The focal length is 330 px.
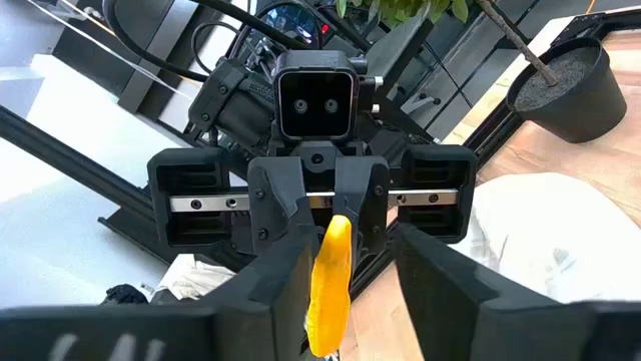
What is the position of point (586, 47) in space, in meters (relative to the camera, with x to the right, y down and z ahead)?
(0.343, -0.175, 0.424)

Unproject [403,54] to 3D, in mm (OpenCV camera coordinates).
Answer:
(265, -433, 1114)

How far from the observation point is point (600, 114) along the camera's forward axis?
0.407 m

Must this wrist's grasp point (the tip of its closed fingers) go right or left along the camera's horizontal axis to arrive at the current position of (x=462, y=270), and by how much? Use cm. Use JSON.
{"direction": "right", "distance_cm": 1.9}

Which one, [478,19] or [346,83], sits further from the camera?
[478,19]

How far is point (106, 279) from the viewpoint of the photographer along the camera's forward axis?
2.485m

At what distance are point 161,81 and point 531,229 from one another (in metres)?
3.316

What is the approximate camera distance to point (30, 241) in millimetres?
2346

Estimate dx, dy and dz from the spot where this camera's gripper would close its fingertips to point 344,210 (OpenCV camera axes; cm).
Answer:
(-0.2, -0.5, 4.3)

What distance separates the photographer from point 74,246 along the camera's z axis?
8.146ft

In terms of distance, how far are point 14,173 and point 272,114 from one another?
330.3 centimetres

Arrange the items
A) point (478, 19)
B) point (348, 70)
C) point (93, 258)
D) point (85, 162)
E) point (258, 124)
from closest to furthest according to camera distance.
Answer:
point (348, 70) < point (258, 124) < point (85, 162) < point (93, 258) < point (478, 19)

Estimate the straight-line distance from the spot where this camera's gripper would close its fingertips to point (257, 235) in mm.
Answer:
86

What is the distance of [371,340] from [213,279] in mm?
1380

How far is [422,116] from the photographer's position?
2939 millimetres

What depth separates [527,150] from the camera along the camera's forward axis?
525 millimetres

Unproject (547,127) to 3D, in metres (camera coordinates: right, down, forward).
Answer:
(0.308, -0.073, 0.448)

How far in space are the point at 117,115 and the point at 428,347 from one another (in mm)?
3566

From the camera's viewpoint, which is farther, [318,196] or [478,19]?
[478,19]

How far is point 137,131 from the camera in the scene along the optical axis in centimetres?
304.8

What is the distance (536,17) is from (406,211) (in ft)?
9.937

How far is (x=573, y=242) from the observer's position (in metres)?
0.345

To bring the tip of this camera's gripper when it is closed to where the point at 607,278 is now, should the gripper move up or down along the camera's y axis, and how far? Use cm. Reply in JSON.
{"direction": "down", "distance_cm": 7.1}

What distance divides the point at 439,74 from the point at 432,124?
0.801 meters

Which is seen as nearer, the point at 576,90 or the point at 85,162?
the point at 576,90

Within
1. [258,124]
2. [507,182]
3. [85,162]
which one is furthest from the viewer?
[85,162]

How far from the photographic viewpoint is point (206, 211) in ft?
0.670
